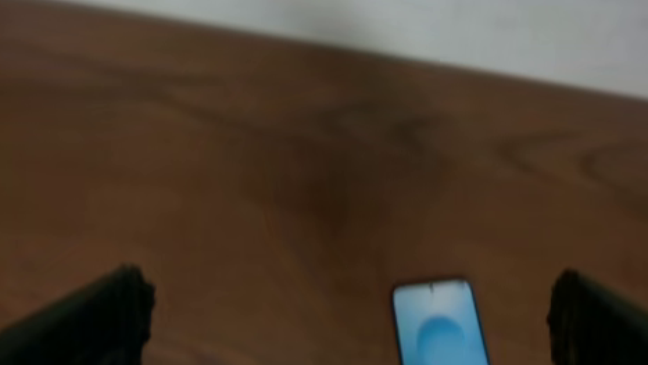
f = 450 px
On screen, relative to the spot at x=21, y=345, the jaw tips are higher.
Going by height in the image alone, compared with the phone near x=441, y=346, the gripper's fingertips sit higher.
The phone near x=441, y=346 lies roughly 33.4 cm from the fingertips.
